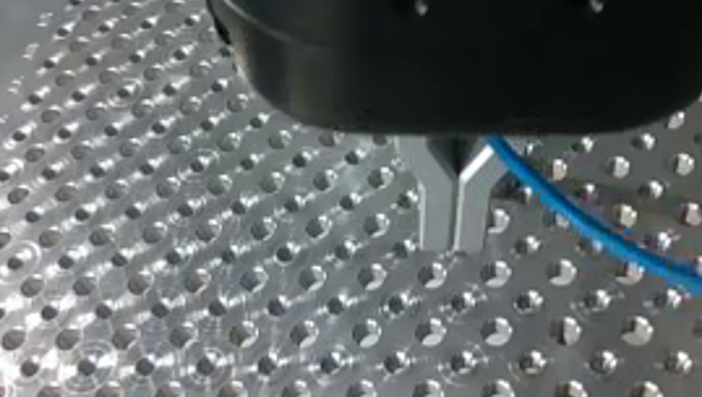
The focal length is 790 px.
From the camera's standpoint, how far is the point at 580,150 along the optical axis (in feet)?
0.891

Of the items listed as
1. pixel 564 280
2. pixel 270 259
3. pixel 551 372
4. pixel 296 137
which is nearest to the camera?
pixel 551 372

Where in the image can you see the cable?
(664, 265)

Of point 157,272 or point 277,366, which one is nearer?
point 277,366

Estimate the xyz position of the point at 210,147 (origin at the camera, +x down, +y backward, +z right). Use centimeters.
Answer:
(-1.9, -30.5, -5.3)

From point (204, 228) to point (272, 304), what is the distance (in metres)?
0.043

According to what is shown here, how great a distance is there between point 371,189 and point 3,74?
183 millimetres

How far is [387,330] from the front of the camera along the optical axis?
246 mm

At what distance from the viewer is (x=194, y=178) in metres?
0.298

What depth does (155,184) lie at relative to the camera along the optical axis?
11.81 inches

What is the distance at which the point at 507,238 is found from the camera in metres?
0.255

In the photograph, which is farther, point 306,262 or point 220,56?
point 220,56

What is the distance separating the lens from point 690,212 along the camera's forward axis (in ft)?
0.816

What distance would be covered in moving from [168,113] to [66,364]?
0.106m

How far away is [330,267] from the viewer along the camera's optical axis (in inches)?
10.36

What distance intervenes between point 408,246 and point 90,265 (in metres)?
0.113

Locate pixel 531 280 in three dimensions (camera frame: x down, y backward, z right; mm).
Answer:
(26, -245, 56)

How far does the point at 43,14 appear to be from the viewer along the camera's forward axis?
373 mm
